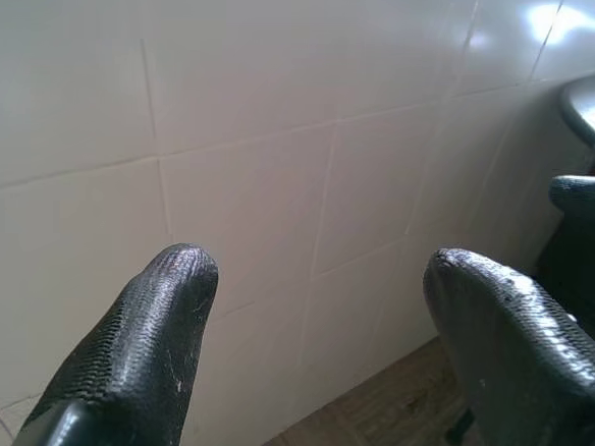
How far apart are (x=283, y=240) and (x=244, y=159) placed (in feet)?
0.458

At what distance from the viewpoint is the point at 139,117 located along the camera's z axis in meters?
0.314

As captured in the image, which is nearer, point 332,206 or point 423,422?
point 332,206

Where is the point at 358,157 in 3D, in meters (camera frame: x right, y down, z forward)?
(0.071, -0.077, 0.486)

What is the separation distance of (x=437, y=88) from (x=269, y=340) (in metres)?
0.420

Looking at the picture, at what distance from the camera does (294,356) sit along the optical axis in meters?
0.710

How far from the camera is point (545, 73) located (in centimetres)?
61.8

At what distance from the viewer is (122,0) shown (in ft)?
0.858

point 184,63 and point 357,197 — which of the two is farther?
point 357,197

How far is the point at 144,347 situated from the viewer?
6.3cm

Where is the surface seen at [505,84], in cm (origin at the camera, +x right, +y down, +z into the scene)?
(29.0, -19.4, 57.1)

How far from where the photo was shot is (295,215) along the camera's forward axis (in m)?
0.485

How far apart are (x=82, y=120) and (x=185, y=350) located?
270mm

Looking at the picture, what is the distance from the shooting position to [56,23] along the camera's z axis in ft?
0.819

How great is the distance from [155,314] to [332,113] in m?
0.380

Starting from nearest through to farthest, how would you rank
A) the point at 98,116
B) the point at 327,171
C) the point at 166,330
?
the point at 166,330
the point at 98,116
the point at 327,171

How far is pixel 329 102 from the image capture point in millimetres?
411

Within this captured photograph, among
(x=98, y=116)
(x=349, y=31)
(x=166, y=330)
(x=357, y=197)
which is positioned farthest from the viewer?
(x=357, y=197)

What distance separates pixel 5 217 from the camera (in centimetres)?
30.3

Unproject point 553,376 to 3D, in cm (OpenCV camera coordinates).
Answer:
(3.8, 2.2, 6.1)

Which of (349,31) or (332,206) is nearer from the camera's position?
(349,31)

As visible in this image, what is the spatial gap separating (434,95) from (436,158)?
0.110 metres

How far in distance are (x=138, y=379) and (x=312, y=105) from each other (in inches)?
14.55
